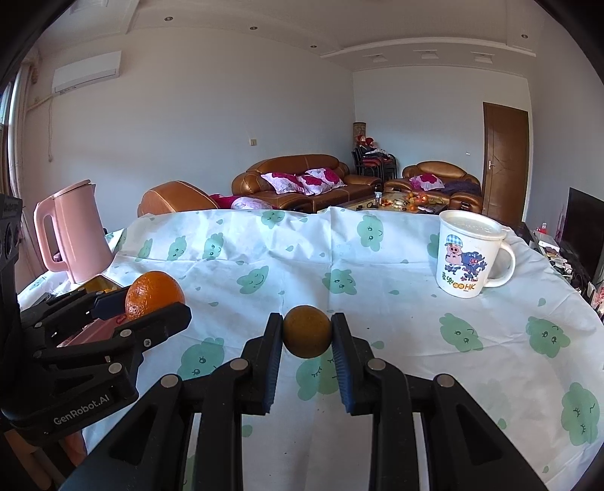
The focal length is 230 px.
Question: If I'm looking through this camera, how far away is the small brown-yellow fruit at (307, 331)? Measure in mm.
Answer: It's roughly 105 mm from the lens.

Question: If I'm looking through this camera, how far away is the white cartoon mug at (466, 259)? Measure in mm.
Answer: It's roughly 229 mm from the lens.

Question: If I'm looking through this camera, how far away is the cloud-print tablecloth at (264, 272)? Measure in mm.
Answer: It's roughly 341 mm from the lens.

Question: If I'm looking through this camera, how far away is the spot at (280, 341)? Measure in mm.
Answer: It's roughly 104 mm from the lens.

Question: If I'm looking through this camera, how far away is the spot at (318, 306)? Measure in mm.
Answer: It's roughly 254 mm from the lens.

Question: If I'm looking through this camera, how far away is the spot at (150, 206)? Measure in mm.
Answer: It's roughly 1342 mm from the lens.

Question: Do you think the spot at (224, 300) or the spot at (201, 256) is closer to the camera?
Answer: The spot at (224, 300), I think.

